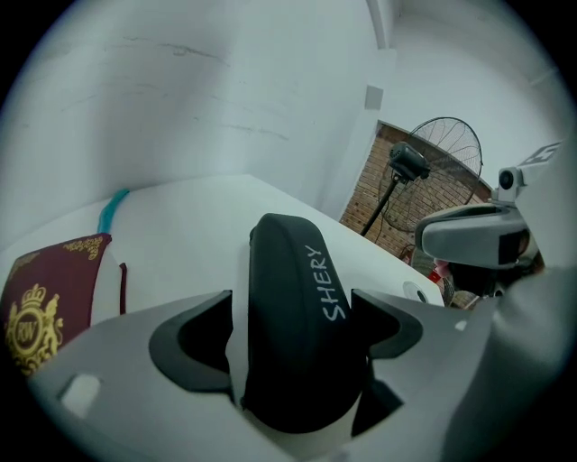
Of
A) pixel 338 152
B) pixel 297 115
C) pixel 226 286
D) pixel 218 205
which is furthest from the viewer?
pixel 338 152

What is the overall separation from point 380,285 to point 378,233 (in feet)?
5.098

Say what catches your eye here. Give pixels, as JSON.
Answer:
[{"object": "round wire fan", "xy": [446, 159]}, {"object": "white wall", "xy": [179, 108]}]

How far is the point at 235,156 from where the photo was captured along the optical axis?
1.107 ft

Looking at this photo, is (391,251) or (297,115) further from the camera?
(391,251)

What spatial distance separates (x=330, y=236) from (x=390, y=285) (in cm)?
13.3

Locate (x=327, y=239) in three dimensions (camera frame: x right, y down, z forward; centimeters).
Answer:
(6.7, 1.8, 23.6)

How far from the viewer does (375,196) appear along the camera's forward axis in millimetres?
1330

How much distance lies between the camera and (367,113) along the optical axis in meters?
0.929

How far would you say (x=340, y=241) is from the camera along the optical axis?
24.1cm

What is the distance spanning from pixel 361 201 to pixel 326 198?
45.4 cm

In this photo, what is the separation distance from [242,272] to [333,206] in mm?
1490

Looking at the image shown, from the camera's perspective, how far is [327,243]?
0.228 meters

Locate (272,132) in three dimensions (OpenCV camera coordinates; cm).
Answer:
(-5.7, -32.0, 38.9)

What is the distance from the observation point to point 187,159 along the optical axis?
0.778 feet

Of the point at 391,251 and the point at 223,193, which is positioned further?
the point at 391,251

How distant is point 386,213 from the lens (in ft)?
4.307

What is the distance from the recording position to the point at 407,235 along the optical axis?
4.112 ft
